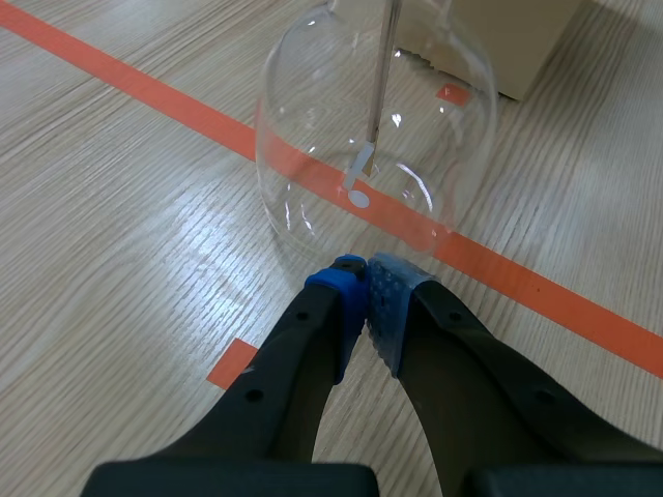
Prompt: Who's farther from the camera here, pixel <584, 68> or pixel <8, 300>?
Response: Pixel <584, 68>

Prompt: Who's farther from the camera here, pixel <586, 125> or pixel <305, 233>?
Response: Pixel <586, 125>

Prompt: Who's farther from the camera here, pixel <647, 61> or pixel <638, 377>?
Response: Pixel <647, 61>

Prompt: Pixel <334, 299> is how far from the camera?
Response: 10.0 centimetres

Prompt: Could you work out the distance between pixel <638, 377> and pixel <8, 300>?
Response: 26.5 centimetres

Prompt: What is the distance between pixel <584, 68> and pixel <305, 233>, measured point to point?
Response: 24.2 centimetres

